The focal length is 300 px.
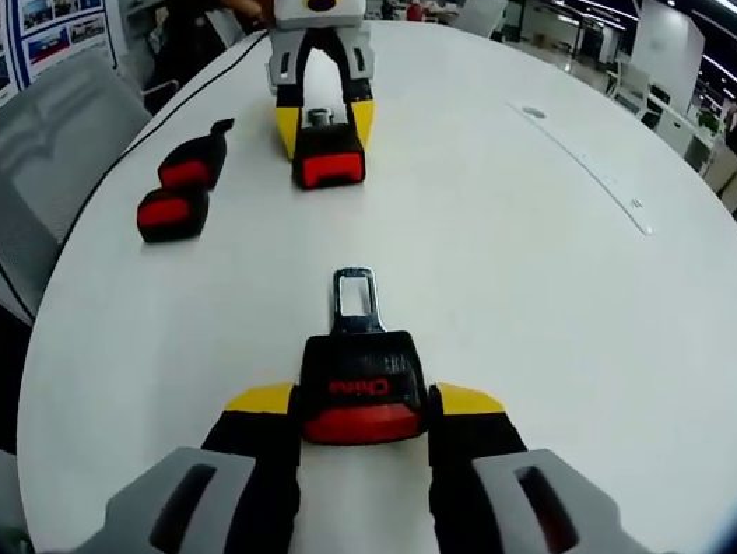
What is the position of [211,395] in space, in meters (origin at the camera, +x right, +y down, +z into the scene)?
(-0.075, 0.059, 0.122)

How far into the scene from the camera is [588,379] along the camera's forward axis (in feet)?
0.417

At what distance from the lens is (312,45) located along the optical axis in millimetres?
211

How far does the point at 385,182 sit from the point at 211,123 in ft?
0.872

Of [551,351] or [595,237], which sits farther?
[595,237]

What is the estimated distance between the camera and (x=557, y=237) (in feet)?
0.634

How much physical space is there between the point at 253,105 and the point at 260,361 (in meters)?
0.361

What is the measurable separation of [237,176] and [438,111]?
0.254 metres

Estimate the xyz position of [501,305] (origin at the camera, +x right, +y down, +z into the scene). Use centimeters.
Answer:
(7.6, 1.7, 15.8)

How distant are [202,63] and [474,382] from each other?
54.96 inches

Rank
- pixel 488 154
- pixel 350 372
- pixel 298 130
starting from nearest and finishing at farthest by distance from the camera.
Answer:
pixel 350 372 → pixel 298 130 → pixel 488 154

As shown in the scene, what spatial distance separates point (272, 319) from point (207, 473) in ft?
0.332

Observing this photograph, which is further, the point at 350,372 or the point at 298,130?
the point at 298,130

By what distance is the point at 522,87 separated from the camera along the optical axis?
0.458 metres

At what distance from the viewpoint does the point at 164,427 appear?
0.108 m

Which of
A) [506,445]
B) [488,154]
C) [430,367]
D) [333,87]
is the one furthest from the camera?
[333,87]

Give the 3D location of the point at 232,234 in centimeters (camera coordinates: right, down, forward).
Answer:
(-9.3, -2.9, 18.7)

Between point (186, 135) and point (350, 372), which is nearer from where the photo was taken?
point (350, 372)

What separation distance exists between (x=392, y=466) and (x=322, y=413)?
0.137 feet

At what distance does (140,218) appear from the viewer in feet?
0.529

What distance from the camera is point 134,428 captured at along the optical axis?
0.339 ft

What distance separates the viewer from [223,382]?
127 mm

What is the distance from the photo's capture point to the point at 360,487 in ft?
0.335
